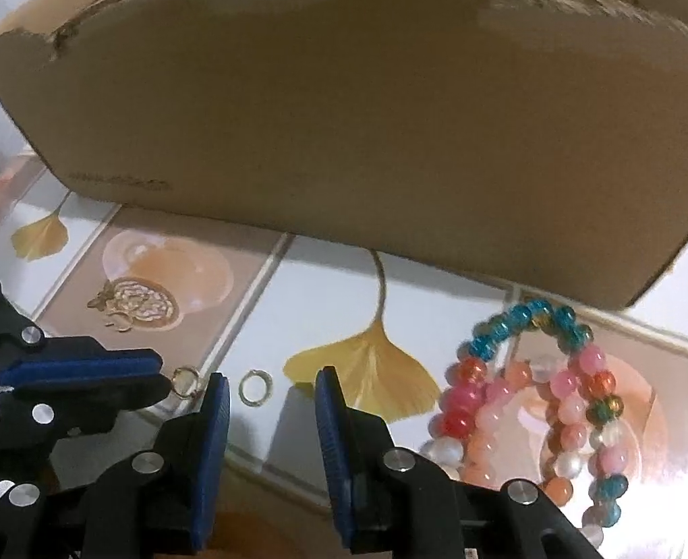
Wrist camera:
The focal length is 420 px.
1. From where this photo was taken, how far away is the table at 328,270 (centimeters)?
15.9
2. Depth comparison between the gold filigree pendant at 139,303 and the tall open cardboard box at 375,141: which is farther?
gold filigree pendant
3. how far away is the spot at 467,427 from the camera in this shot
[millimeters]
118
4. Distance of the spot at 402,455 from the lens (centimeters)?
8.1
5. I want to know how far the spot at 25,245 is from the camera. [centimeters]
18.3
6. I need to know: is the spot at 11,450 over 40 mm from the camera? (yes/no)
Yes.
